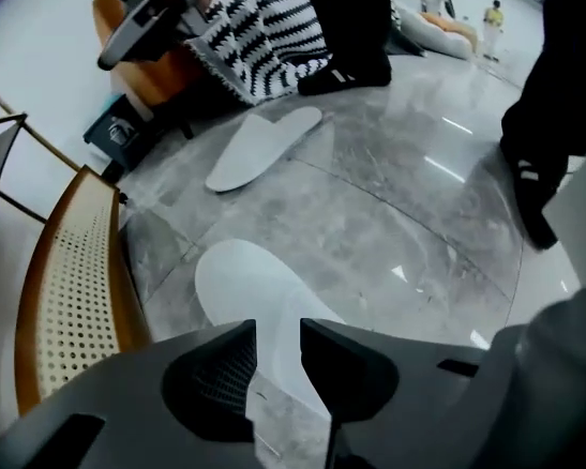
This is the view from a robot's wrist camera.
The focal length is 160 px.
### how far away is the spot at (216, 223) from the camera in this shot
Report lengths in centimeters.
23.8 cm.

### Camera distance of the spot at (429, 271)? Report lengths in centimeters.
14.6 cm.

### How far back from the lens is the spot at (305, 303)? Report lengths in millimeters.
161 mm.

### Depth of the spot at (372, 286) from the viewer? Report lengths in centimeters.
15.5 cm.

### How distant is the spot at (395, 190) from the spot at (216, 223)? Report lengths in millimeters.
265 mm.

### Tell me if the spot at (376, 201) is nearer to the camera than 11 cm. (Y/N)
N.

